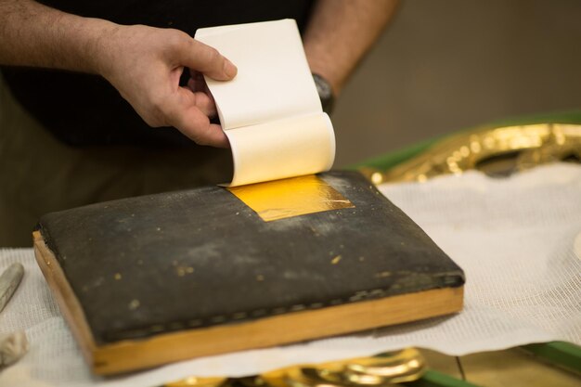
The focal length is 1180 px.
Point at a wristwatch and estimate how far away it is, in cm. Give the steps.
Pixel: (324, 93)
Opposite edges: (317, 74), (330, 111)
Span in the image = √((330 - 317)² + (111 - 74)²) = 39 px
Real span ≈ 3.7 cm
Distance = focal length × real span / span in the image = 1180 × 3.7 / 39 = 111.9 cm
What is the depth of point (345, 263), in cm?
84.0
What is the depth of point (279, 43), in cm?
98.0
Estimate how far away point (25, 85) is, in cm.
113.7
